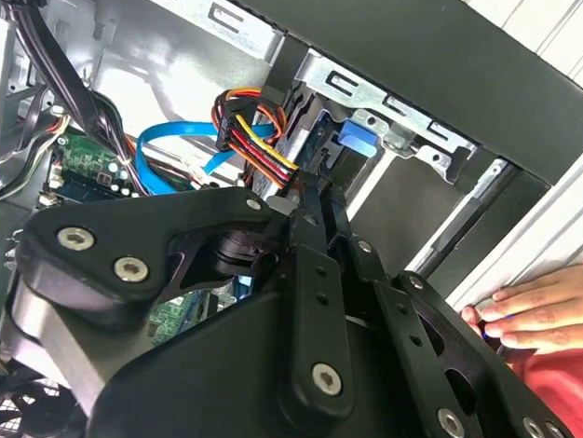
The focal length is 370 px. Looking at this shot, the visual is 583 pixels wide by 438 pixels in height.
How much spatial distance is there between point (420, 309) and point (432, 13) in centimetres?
9.9

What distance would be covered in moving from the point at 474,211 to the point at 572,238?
1.054 ft

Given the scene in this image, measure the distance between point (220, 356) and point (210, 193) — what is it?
5.2 cm

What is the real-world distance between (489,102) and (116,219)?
0.137 meters

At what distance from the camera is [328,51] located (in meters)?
0.129

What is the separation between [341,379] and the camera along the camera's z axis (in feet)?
0.221

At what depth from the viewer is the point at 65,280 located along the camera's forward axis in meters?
0.066

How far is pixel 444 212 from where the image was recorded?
0.606 feet

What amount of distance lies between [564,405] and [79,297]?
2.332 feet

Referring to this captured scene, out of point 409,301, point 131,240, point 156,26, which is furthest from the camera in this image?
point 156,26

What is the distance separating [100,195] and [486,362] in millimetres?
308

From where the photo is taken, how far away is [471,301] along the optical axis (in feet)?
1.447

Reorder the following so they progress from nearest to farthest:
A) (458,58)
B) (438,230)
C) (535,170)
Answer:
(458,58)
(535,170)
(438,230)

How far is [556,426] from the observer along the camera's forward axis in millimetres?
85

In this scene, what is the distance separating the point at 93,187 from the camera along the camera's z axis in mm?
312

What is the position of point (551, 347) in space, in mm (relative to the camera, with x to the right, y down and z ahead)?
(269, 132, 379)

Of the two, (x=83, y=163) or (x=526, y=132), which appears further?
(x=83, y=163)

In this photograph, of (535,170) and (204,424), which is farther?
(535,170)

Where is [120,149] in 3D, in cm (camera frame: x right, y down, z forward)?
(-11.2, -4.6, 24.1)

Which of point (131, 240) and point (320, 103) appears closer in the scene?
point (131, 240)

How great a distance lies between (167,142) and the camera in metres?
0.319

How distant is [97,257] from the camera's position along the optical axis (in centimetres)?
7.1

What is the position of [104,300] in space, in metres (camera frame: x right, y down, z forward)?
(-0.034, 0.015, 0.066)
